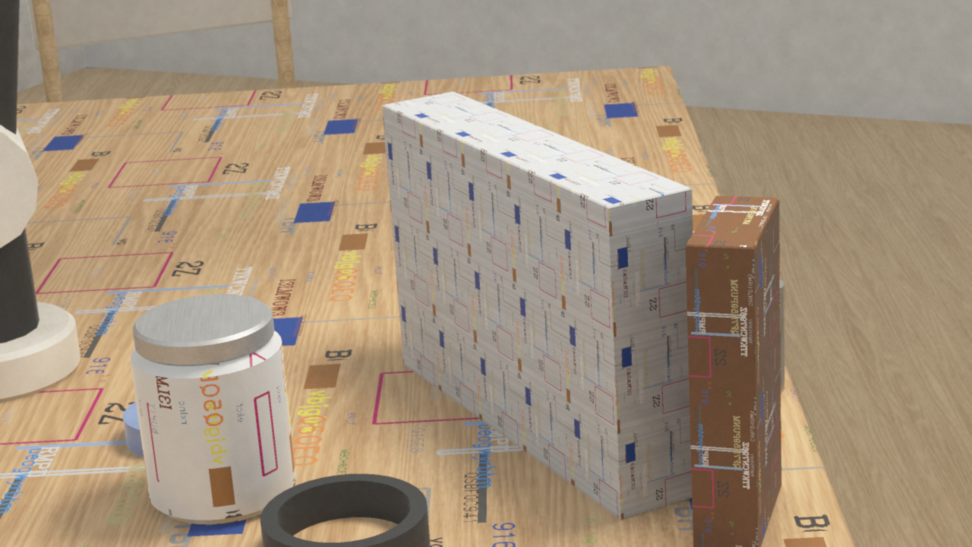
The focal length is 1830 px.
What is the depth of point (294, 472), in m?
1.114
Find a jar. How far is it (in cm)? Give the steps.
Position in the image: (212, 408)
Edge pixels: (199, 295), (227, 522)
Size in the image = sqrt((227 - 199)^2 + (522 - 295)^2) = 229 px
Physical size ≈ 13.8 cm
Depth = focal length * physical size / size in the image = 1830 * 13.8 / 229 = 110.3 cm
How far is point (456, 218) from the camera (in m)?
1.170
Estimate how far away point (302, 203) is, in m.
1.683
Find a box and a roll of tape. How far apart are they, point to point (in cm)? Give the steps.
Box: at (546, 294), depth ≈ 108.0 cm
Roll of tape: at (348, 504), depth ≈ 107.9 cm
Offset across the image ≈ 17.0 cm
Depth offset = 108.0 - 107.9 = 0.1 cm
Distance = sqrt(offset across the image^2 + depth offset^2) = sqrt(17.0^2 + 0.1^2) = 17.0 cm
